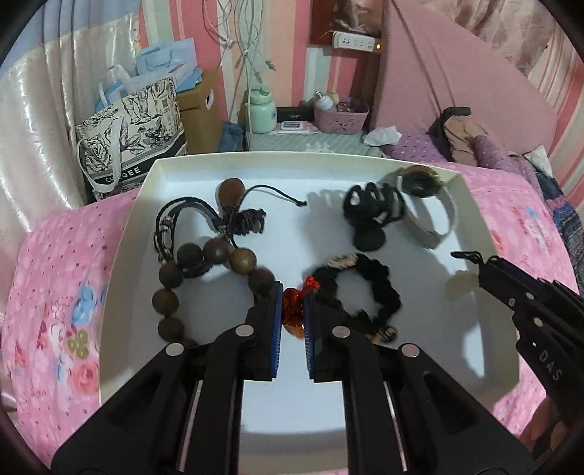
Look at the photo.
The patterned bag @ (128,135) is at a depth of 31.9 centimeters.
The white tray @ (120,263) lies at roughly 13.2 centimeters from the camera.
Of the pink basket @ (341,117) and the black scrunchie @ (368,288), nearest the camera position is the black scrunchie.
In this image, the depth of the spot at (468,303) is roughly 15.5 centimeters.
